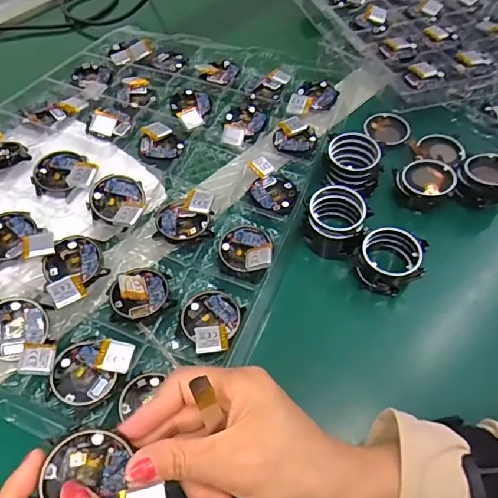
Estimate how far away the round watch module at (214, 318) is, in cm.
35.1
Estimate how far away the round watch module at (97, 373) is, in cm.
33.1
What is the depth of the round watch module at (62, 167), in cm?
40.5
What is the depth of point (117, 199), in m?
0.387
